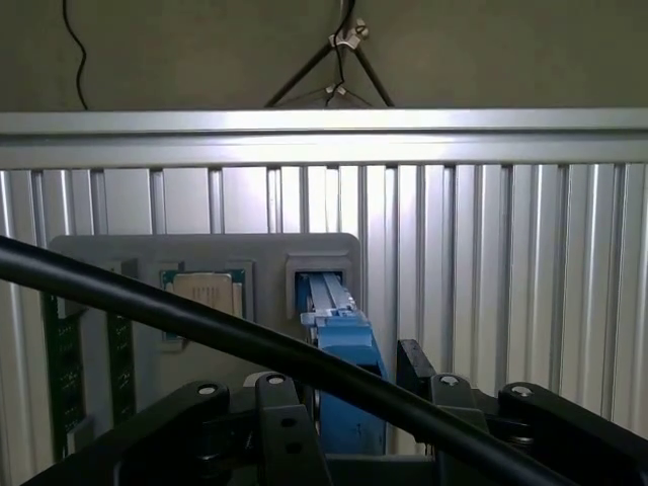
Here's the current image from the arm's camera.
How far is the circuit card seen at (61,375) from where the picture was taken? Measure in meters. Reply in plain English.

Estimated at 0.248 m.

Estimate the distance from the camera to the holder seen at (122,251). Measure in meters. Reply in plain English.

0.257 m or so.

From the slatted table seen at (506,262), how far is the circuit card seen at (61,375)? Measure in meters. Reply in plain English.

Close to 0.304 m.

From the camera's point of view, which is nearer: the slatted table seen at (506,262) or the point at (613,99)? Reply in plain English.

Pretty sure it's the slatted table seen at (506,262).

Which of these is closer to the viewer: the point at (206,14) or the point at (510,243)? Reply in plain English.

Going with the point at (510,243).

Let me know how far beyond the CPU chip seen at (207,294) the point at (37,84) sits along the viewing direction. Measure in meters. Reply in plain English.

Roughly 0.799 m.

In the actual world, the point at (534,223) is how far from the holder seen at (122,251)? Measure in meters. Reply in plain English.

0.280 m

